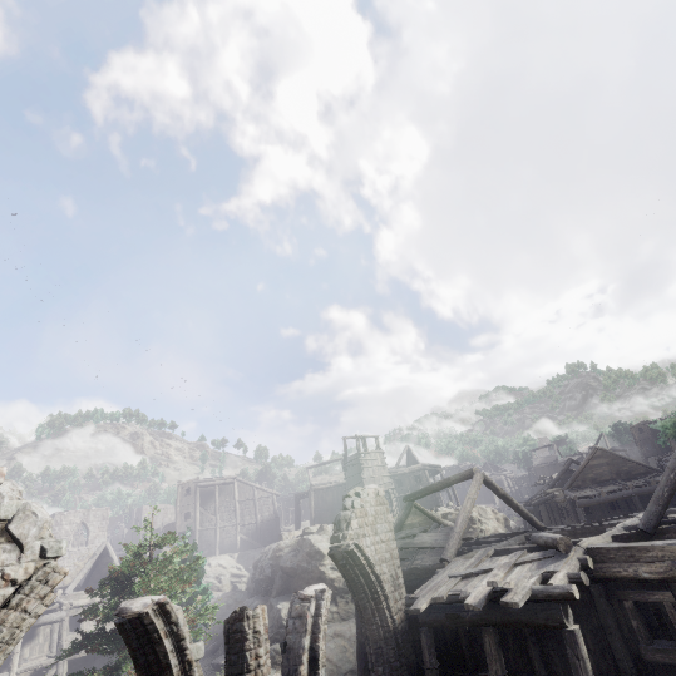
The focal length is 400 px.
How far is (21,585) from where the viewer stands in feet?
21.7

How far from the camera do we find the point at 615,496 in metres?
32.9

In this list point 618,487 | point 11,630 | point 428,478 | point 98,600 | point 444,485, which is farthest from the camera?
point 428,478

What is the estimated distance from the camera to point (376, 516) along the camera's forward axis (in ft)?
49.1

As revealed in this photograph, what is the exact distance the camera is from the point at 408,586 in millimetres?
15697

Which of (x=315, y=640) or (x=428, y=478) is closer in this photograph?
(x=315, y=640)

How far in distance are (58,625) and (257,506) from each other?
27.6m

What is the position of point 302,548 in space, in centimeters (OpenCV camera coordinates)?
(-240, 1534, 3026)

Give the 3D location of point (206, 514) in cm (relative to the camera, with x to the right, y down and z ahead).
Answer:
(-1632, 2231, 5286)

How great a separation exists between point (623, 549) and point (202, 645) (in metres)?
10.7

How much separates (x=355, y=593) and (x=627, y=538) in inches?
350

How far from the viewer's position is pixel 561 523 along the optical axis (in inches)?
1525

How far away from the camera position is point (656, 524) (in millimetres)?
12237

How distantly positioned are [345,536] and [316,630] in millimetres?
2950

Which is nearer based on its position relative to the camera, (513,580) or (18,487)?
(18,487)

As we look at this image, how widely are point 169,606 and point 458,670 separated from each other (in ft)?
36.0

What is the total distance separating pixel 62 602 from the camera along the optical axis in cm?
2781

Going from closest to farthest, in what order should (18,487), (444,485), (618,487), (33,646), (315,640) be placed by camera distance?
1. (18,487)
2. (315,640)
3. (444,485)
4. (33,646)
5. (618,487)

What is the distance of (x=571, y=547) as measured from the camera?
1132 cm

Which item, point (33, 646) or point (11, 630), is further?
point (33, 646)

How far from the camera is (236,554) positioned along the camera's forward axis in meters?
48.3

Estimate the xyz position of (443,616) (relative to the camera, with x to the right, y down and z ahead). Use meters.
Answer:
(3.14, 8.15, 12.05)

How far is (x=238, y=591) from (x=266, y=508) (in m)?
18.7
